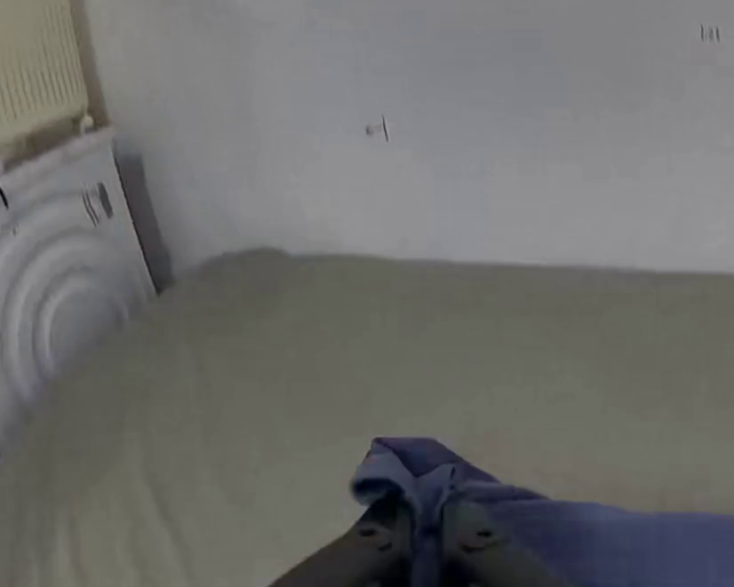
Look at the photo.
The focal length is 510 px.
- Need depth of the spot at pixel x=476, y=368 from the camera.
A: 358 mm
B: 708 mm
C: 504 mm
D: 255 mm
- B
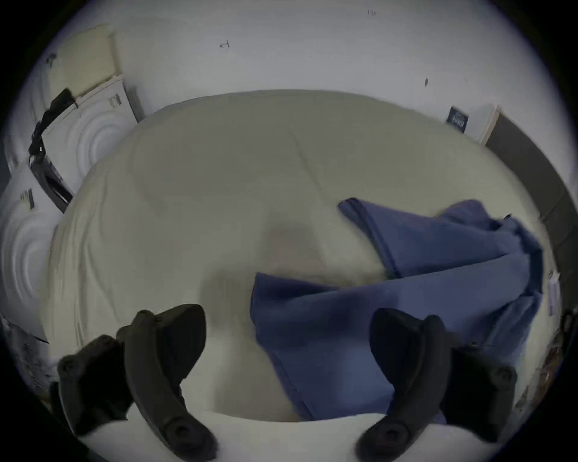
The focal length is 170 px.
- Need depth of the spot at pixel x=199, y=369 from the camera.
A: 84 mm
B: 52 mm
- A
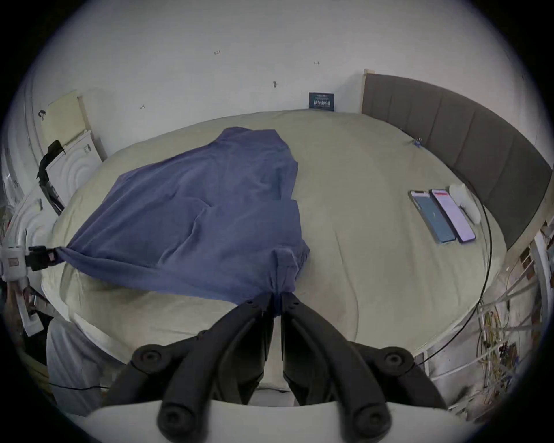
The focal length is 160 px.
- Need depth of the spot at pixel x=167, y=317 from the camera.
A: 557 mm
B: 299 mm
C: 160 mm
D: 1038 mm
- C
